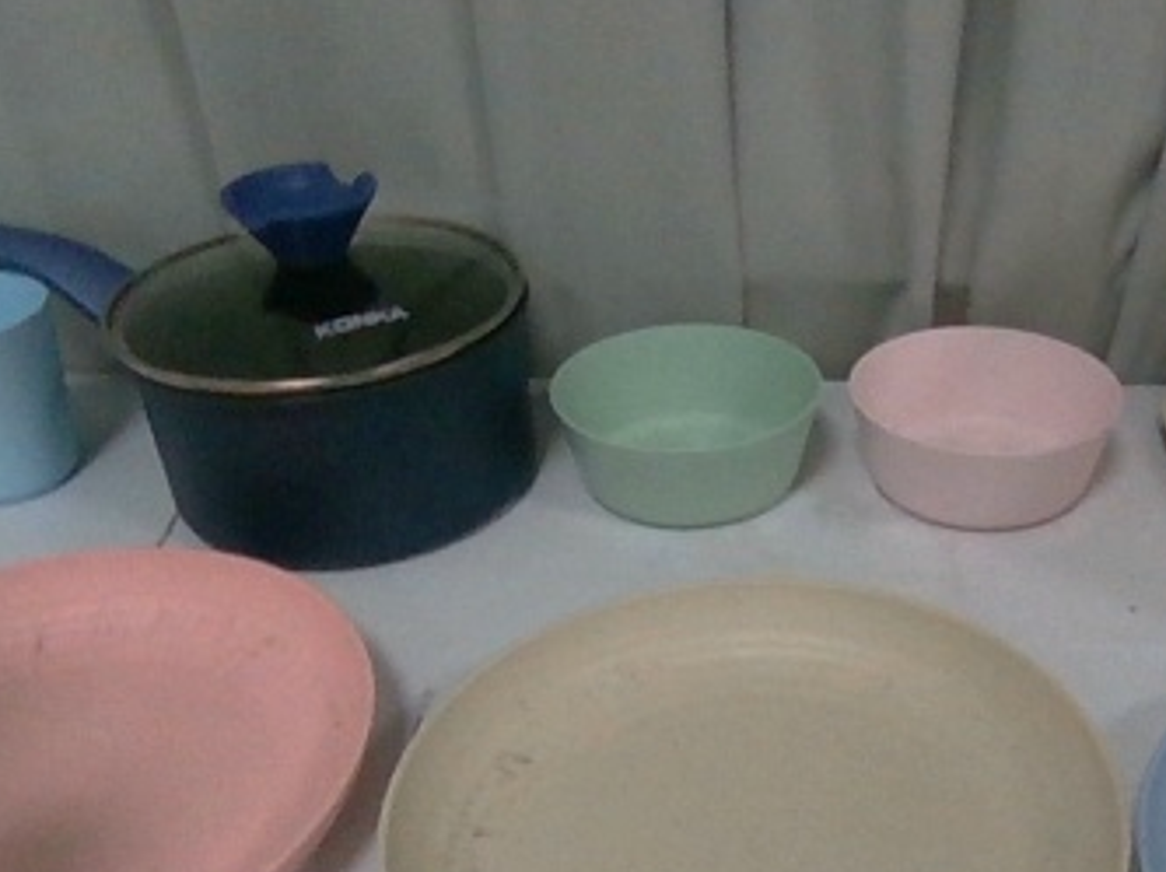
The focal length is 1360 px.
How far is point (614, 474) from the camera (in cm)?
61.0
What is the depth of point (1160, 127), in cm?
59.8
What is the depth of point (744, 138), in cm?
60.9
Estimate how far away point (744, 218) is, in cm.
63.7
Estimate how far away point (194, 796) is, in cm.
46.2
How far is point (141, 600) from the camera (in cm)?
52.5
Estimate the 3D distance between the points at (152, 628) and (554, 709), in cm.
16.6
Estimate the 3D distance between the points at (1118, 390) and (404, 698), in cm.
36.1
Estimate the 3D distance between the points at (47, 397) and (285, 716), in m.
0.229
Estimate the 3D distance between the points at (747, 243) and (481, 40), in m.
0.147
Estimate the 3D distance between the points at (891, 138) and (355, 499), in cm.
28.3
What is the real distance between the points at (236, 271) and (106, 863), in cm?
27.8
